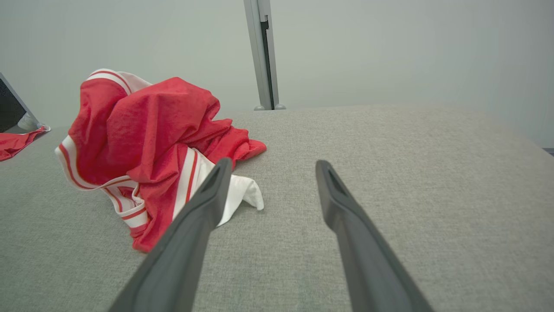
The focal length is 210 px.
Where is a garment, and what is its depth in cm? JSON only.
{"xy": [141, 148], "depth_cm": 20.6}
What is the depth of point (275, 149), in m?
0.300
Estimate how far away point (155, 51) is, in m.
0.654
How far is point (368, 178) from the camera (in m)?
0.240
